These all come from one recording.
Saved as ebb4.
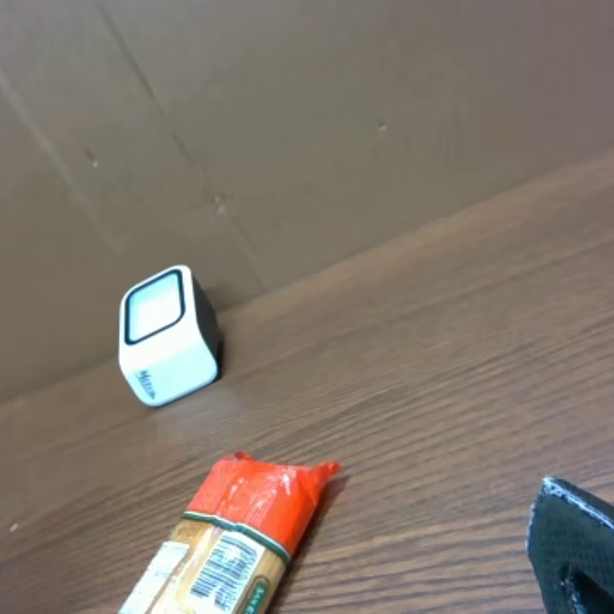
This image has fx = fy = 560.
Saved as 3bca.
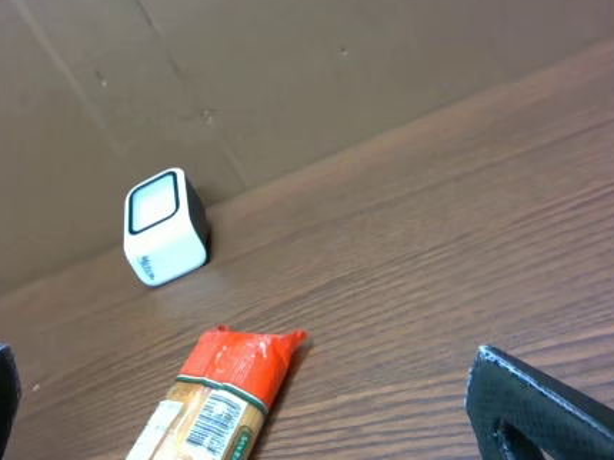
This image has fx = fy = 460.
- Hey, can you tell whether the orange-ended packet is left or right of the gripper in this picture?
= left
